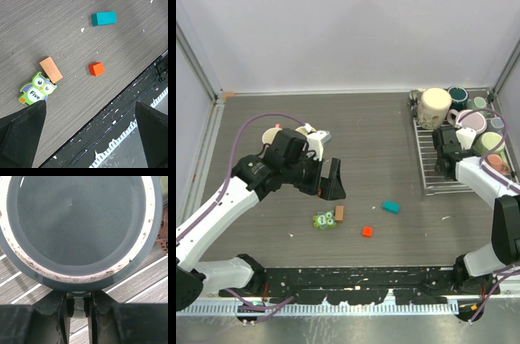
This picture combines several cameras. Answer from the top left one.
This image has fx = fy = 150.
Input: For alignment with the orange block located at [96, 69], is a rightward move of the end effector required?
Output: Yes.
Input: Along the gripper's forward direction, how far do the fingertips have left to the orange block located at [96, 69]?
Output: About 16.7 centimeters, forward only.
